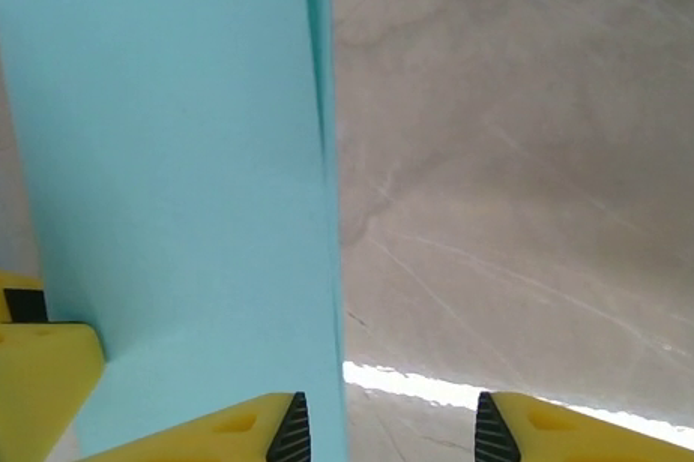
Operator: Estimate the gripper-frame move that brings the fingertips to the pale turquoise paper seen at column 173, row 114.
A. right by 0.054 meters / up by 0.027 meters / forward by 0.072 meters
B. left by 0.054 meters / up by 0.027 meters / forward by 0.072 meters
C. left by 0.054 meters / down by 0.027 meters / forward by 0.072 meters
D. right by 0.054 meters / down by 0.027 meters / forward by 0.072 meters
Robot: B
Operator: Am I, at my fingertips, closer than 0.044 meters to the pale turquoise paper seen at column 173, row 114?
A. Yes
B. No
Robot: B
